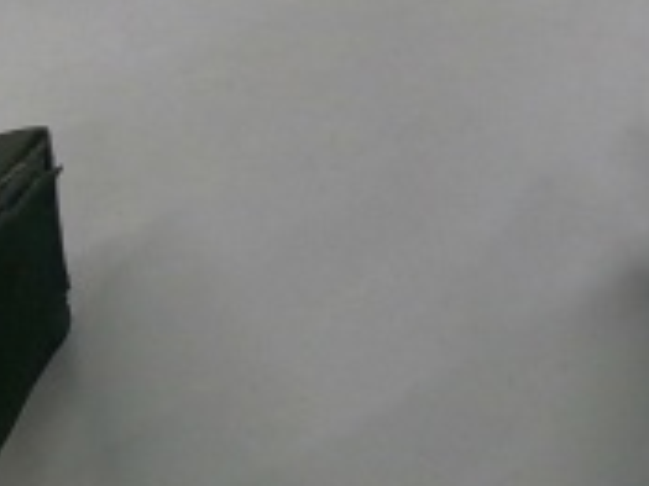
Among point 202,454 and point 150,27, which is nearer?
point 202,454

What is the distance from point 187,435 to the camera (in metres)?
0.105

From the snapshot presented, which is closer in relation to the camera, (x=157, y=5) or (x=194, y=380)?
(x=194, y=380)

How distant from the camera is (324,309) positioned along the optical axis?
0.363 feet

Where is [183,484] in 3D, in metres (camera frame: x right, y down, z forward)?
(-0.018, 0.030, 0.103)

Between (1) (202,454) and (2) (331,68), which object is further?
(2) (331,68)

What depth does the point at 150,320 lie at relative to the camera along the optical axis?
112 millimetres

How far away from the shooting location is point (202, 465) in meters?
0.104

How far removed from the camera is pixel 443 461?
0.337ft

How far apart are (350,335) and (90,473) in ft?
0.123

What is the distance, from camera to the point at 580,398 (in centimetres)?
10.5

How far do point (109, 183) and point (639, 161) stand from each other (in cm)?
7.8

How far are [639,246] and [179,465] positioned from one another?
0.224 ft

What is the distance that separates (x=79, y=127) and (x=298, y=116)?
34 millimetres

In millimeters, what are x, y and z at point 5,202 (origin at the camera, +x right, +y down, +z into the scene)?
(-32, -4, 81)

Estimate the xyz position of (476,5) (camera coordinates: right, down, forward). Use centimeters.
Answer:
(2.5, -3.9, 12.9)

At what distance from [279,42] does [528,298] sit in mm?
56

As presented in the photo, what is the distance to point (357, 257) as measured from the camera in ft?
0.372

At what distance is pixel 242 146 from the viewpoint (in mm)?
121

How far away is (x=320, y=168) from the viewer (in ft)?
0.390

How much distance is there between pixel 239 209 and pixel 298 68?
0.084 feet
